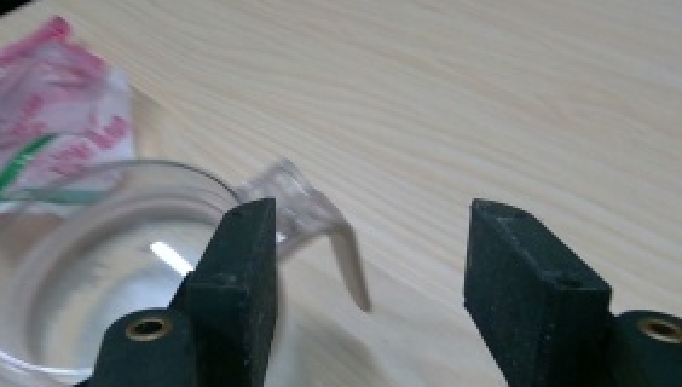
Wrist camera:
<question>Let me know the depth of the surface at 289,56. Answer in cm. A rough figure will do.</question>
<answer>38 centimetres</answer>
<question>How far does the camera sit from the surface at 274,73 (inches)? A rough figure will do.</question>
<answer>15 inches</answer>
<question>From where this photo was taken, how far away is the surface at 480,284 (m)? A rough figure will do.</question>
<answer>0.10 metres</answer>
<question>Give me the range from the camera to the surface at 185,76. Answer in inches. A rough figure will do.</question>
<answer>15 inches</answer>
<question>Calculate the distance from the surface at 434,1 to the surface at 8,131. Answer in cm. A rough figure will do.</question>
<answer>31 centimetres</answer>
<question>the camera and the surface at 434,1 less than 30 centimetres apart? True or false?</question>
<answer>false</answer>
